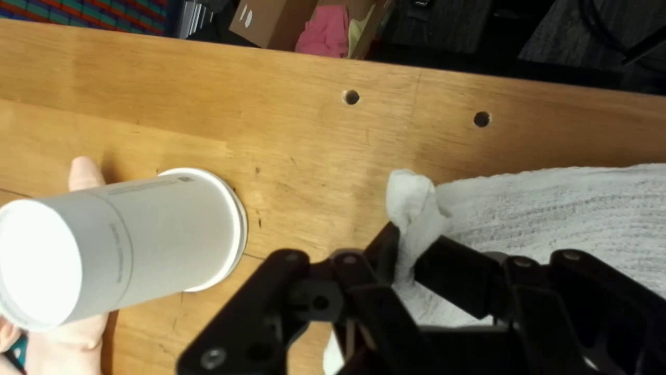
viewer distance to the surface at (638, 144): 20.8 centimeters
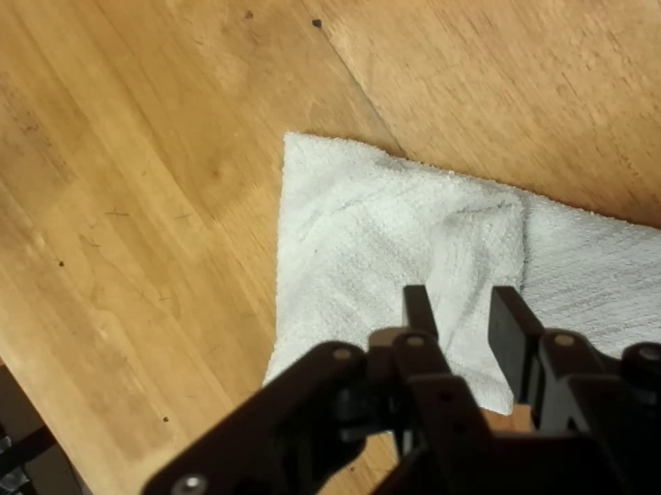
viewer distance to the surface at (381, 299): 32.0 centimeters
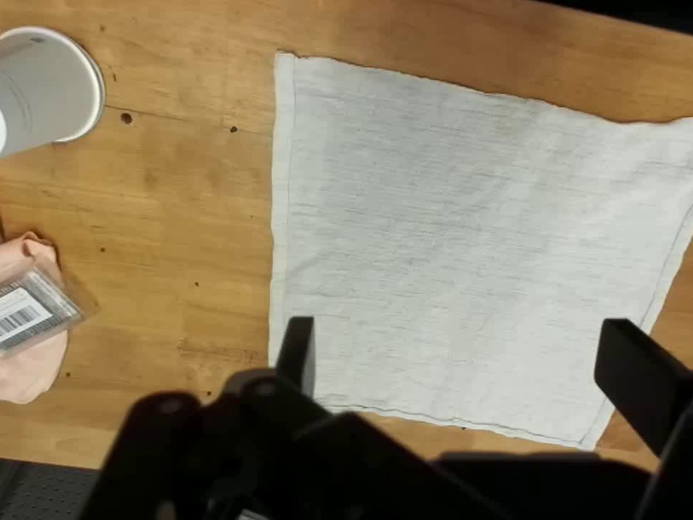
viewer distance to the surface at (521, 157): 47.0 centimeters
